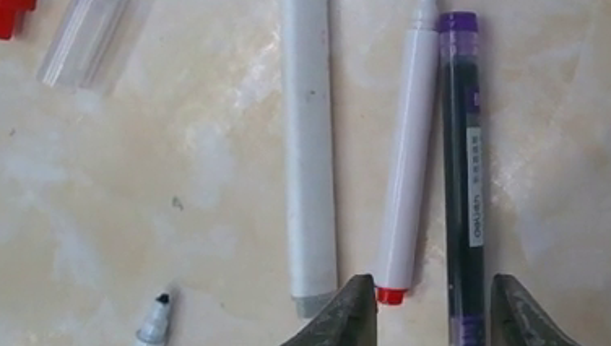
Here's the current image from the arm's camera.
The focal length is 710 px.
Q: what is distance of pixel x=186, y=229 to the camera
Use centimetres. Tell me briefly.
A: In camera coordinates, pixel x=186, y=229 has a depth of 22 cm.
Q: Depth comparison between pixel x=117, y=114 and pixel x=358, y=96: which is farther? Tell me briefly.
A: Given pixel x=117, y=114 and pixel x=358, y=96, the farther one from the lens is pixel x=117, y=114.
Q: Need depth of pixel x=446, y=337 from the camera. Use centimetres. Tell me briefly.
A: Looking through the camera, pixel x=446, y=337 is about 18 cm away.
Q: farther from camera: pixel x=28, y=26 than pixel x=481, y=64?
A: yes
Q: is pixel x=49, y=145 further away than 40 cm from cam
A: no
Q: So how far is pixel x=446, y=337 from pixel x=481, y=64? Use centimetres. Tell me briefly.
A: Between pixel x=446, y=337 and pixel x=481, y=64, the distance is 7 cm.
